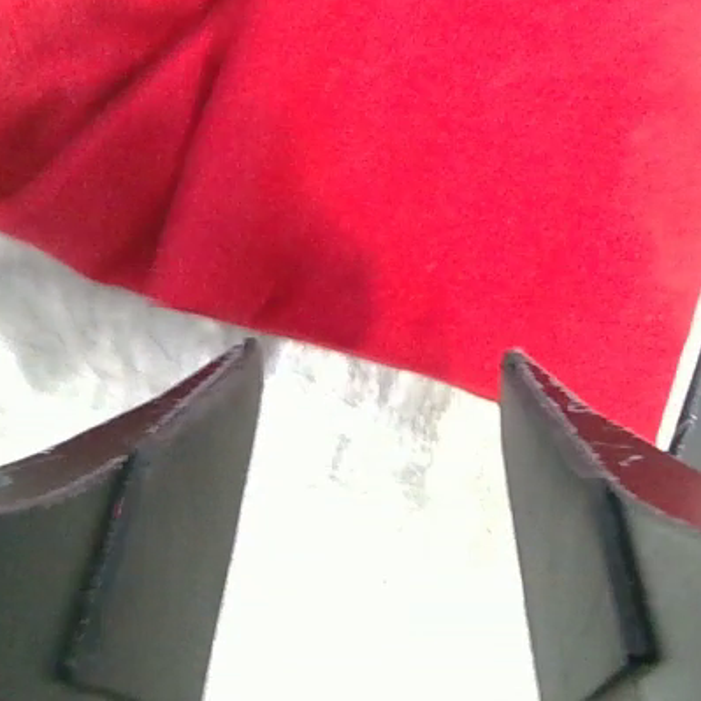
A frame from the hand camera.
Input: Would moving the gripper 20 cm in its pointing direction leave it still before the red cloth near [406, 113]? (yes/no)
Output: No
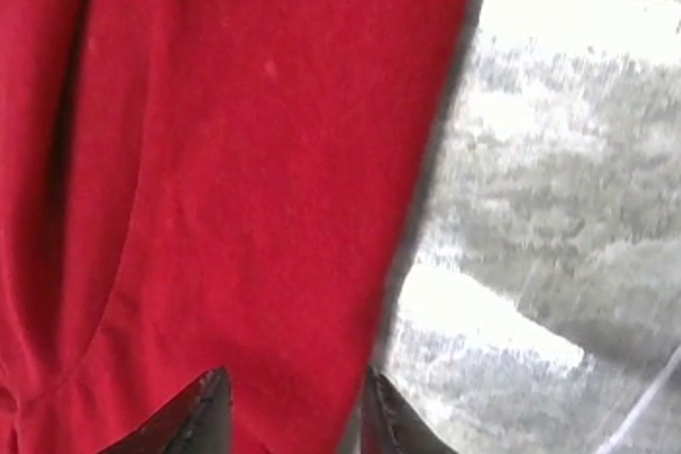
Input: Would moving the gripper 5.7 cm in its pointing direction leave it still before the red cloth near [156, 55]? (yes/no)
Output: Yes
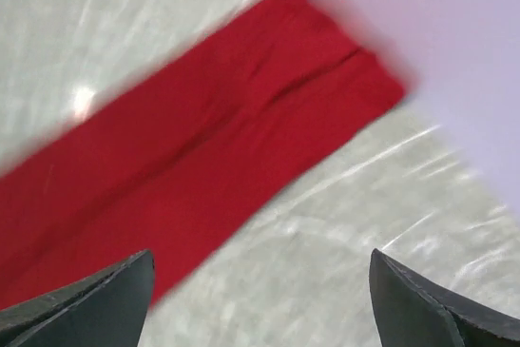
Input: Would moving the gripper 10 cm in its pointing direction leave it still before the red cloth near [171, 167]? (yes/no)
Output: Yes
